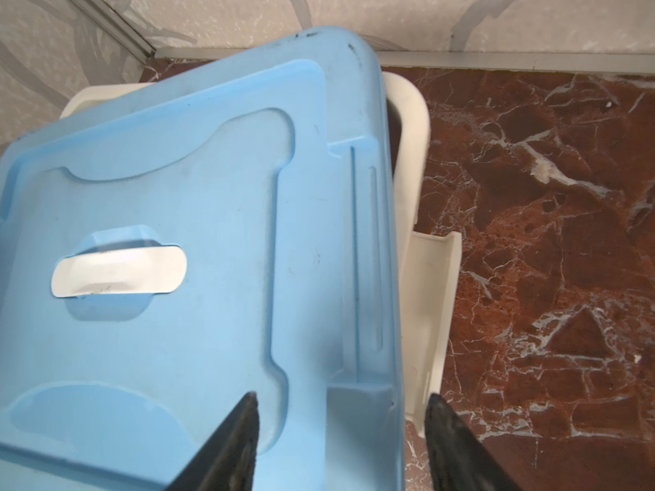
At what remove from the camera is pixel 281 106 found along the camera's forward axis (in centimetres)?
15.5

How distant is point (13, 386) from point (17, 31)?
1.779ft

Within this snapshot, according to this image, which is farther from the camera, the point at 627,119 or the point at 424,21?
the point at 424,21

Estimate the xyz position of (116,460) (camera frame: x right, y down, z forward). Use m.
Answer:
(-0.110, 0.105, 0.148)

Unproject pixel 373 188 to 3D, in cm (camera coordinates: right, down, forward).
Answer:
(2.1, -2.4, 12.4)

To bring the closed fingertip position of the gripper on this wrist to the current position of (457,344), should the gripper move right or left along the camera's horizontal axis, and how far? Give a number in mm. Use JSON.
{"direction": "right", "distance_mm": 122}

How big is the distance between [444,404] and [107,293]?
0.189 m

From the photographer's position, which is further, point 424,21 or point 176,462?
point 424,21

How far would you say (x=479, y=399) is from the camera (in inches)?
9.66

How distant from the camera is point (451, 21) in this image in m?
0.313

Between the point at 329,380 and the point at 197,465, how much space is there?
59 mm

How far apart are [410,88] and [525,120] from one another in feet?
0.714

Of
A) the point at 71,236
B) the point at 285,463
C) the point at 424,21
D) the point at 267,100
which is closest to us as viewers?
the point at 285,463

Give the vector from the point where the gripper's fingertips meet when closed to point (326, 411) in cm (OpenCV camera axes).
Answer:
(-0.3, 1.1, 1.6)

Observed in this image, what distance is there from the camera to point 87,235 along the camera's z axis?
0.624 ft

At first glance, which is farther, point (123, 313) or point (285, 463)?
point (123, 313)

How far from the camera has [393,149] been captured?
0.144m

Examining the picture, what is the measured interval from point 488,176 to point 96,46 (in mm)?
694

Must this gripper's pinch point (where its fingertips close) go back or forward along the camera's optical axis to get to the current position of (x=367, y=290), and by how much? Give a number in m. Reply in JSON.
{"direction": "forward", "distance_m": 0.021}

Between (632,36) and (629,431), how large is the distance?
0.338 metres

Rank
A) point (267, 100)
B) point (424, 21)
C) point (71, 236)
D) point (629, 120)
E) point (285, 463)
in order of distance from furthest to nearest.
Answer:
point (424, 21) → point (629, 120) → point (71, 236) → point (267, 100) → point (285, 463)

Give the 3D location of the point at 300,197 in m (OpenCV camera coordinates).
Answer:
(-0.013, -0.023, 0.139)

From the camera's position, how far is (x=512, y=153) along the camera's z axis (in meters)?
0.277

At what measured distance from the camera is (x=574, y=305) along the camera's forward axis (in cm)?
23.5

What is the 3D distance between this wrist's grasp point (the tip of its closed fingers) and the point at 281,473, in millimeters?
50

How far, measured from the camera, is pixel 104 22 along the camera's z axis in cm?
50.8

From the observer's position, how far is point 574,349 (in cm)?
22.9
